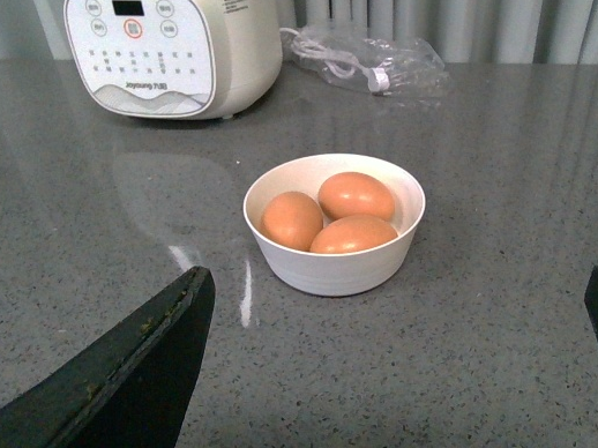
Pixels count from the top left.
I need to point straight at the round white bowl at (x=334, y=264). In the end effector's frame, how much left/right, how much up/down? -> Left by 2.0 cm, then down by 10.4 cm.
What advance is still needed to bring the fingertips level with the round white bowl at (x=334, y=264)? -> 12.5 cm.
